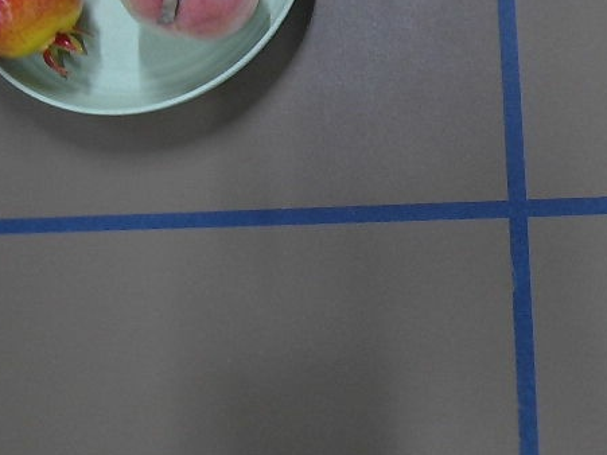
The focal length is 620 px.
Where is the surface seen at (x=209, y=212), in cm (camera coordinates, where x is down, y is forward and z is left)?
(-0.9, 37.4, 5.7)

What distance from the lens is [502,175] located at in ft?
1.17

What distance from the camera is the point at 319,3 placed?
15.06 inches

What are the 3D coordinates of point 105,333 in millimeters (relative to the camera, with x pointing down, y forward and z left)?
(64, 373, 119)

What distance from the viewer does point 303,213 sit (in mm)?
367

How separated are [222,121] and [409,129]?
11.3cm

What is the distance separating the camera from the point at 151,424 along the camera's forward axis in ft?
1.19

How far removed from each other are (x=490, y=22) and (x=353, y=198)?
132mm

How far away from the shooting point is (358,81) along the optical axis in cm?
37.3

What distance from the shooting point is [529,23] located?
36.5 cm

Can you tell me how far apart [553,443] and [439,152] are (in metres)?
0.17

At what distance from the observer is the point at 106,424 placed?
1.201ft

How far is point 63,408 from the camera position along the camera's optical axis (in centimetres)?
37.0

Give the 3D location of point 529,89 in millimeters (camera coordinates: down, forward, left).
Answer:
(-80, 360, -131)

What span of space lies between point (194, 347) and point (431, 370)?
5.41 inches

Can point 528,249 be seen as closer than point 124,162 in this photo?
Yes

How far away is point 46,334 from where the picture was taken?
377 millimetres

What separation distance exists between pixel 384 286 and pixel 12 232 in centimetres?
23.2

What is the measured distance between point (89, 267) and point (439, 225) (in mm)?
212

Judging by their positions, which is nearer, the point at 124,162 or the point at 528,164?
the point at 528,164
